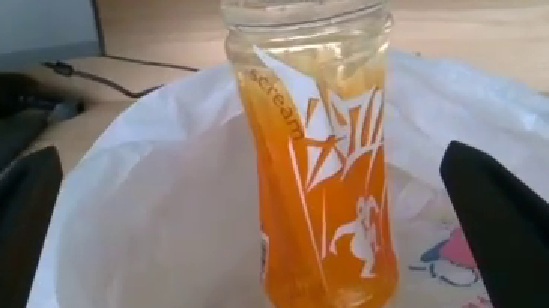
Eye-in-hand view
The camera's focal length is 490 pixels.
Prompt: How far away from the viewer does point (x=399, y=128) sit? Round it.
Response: 11in

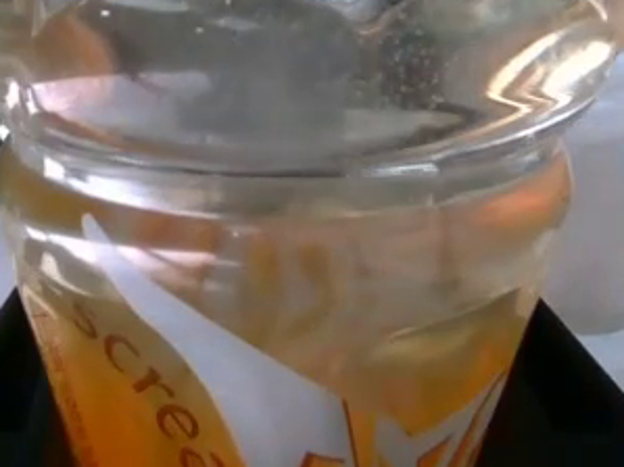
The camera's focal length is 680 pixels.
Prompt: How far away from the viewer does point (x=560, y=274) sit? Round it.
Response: 23in

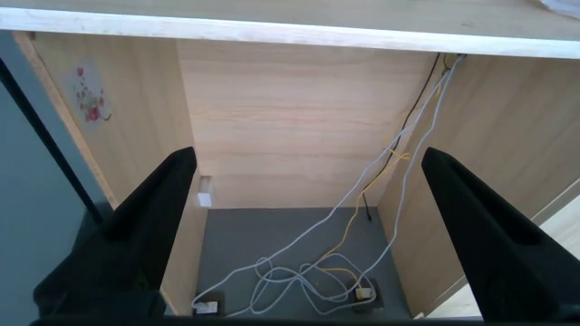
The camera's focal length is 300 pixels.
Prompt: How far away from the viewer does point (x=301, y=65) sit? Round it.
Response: 35in

